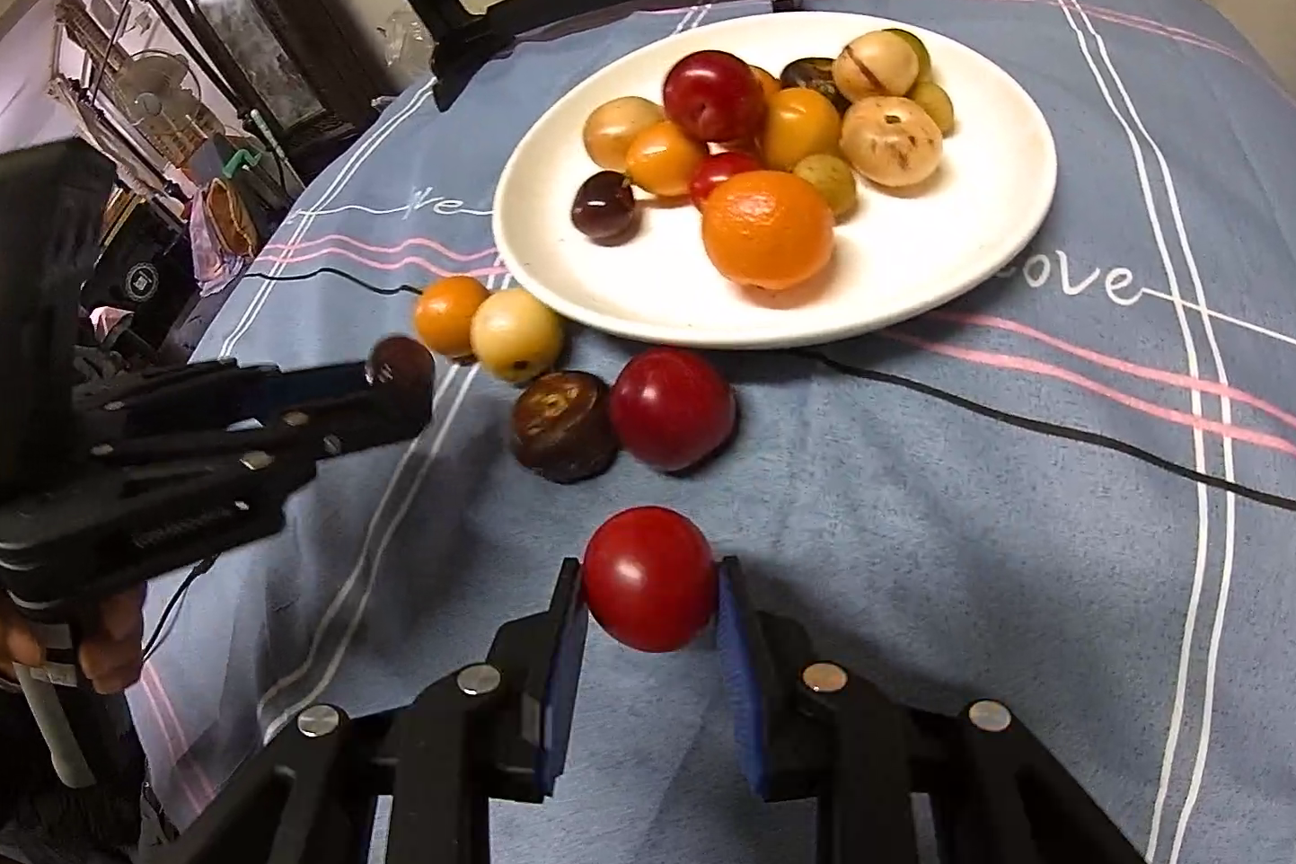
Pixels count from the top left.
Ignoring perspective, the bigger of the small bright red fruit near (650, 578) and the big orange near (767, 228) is the big orange.
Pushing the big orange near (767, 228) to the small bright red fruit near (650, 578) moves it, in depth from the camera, closer
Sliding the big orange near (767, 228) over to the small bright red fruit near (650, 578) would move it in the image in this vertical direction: down.
